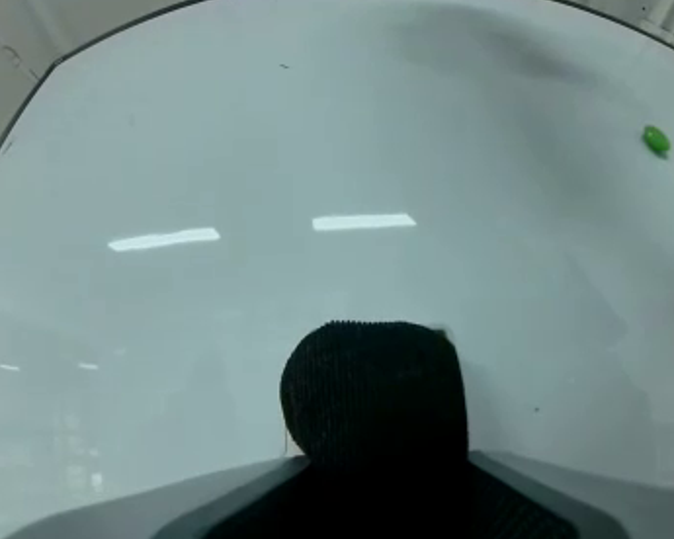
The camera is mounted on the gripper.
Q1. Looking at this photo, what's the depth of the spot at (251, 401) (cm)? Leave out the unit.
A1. 12.0

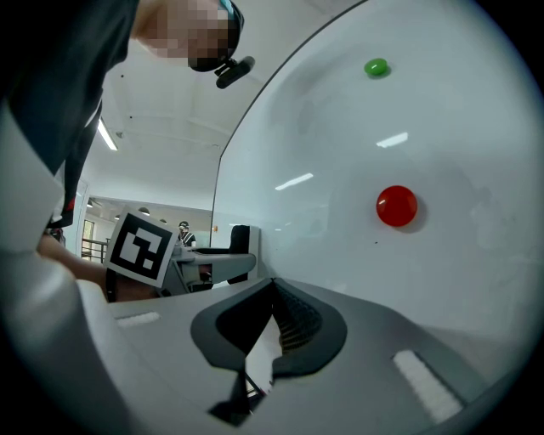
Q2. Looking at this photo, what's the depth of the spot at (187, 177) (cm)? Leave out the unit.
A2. 338.1

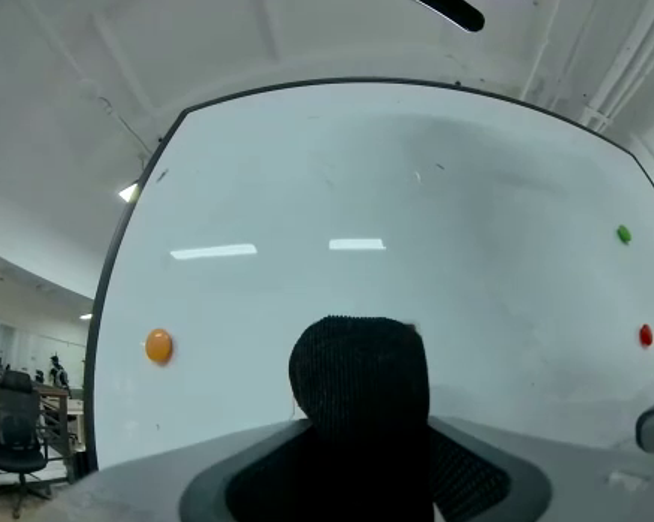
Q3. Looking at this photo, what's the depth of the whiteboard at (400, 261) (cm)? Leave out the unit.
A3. 19.0

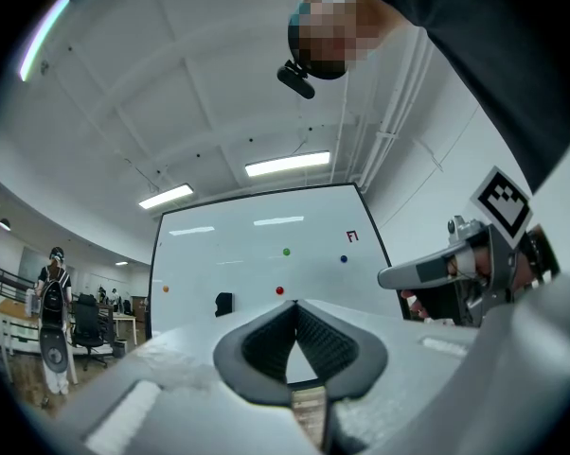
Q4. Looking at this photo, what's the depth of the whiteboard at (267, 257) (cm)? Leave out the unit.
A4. 60.1

